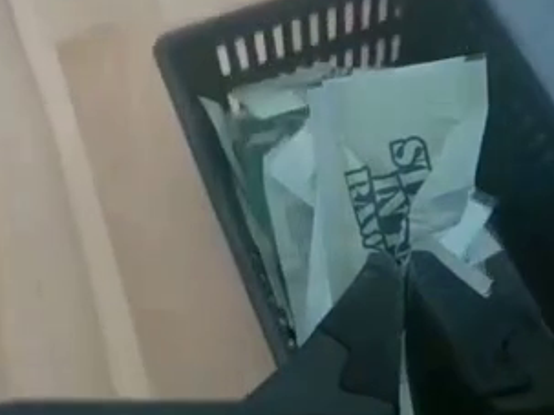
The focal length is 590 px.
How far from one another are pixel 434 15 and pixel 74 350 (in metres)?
0.18

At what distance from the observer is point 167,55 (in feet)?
0.64

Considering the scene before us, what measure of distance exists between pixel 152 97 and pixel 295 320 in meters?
0.13

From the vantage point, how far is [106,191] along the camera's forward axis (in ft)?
0.77

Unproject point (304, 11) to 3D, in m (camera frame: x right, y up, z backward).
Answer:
(0.010, 0.069, -0.206)

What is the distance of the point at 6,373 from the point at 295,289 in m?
0.11

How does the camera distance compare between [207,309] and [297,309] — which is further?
[207,309]

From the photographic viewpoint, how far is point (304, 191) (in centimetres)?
17.7

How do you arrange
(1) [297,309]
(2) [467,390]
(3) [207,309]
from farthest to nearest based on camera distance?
1. (3) [207,309]
2. (1) [297,309]
3. (2) [467,390]

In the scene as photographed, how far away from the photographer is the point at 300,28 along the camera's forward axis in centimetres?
21.1

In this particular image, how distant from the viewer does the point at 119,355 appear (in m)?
0.21

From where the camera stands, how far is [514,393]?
0.06 m

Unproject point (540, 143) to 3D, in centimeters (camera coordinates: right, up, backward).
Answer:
(8.7, 2.1, -18.9)

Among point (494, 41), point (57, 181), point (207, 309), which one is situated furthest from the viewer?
point (57, 181)

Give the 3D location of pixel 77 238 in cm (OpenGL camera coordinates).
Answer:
(-7.4, -1.1, -23.0)

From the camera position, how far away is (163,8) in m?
0.27

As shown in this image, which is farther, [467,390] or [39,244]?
[39,244]

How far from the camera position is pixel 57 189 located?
237 mm

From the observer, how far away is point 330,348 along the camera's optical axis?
7.2 centimetres

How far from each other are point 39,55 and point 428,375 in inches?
9.26

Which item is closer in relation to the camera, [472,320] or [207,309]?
[472,320]

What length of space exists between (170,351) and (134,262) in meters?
0.04

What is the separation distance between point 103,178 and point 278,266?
0.10 meters
